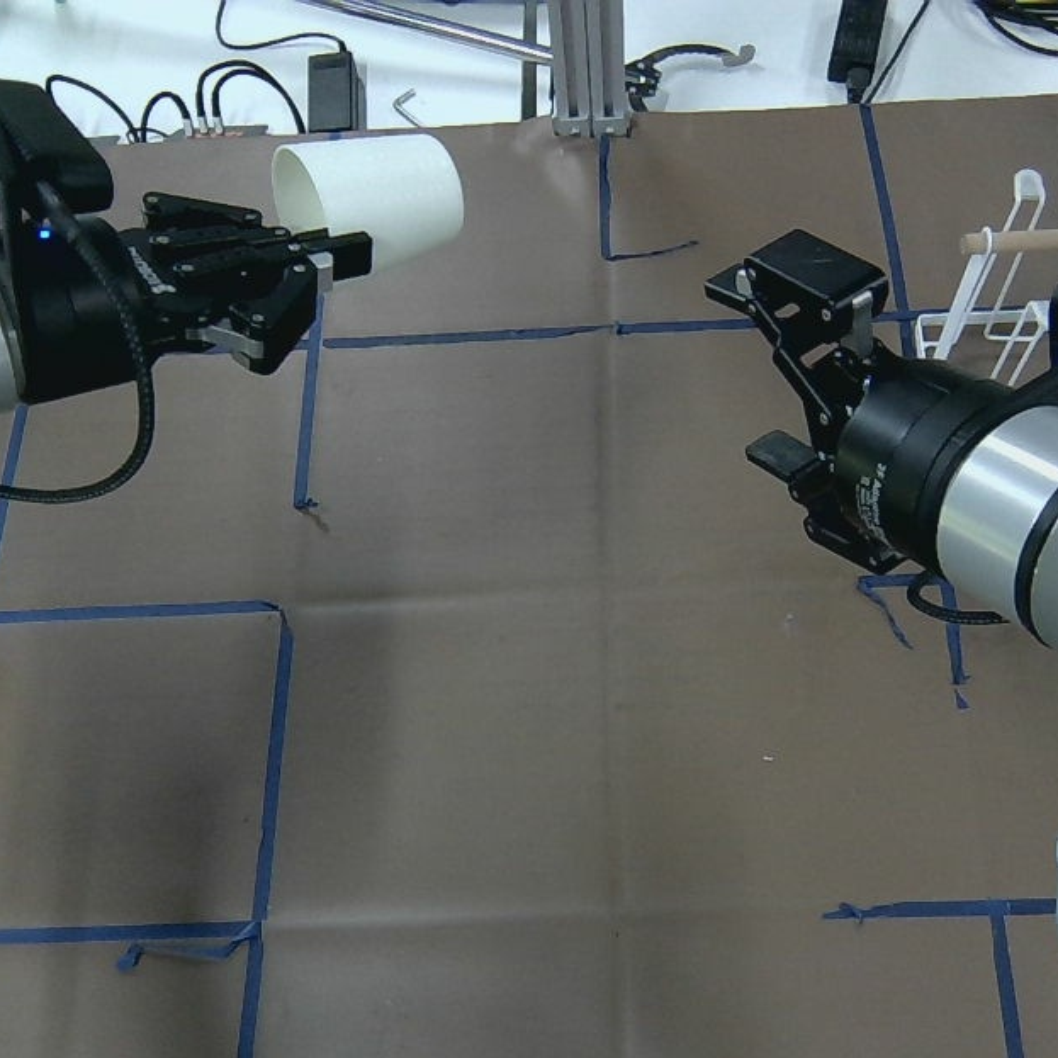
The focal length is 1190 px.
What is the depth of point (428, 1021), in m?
0.77
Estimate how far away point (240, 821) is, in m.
0.83
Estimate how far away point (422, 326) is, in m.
0.99
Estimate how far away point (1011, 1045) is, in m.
0.74
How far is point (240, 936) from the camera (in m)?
0.80
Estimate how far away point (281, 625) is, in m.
0.89
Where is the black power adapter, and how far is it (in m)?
(337, 89), 1.208 m
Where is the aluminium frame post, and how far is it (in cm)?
(588, 36), 97.0 cm
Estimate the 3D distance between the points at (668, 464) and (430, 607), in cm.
21.6
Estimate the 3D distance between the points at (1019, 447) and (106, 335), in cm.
37.7
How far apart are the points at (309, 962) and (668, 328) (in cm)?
56.6
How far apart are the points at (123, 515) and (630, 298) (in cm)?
44.9
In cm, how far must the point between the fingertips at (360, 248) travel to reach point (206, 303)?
10.5
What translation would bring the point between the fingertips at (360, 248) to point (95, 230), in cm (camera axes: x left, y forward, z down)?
9.7, -9.7, 2.2
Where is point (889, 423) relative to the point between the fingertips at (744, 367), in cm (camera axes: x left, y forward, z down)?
-3.7, -12.8, 4.7
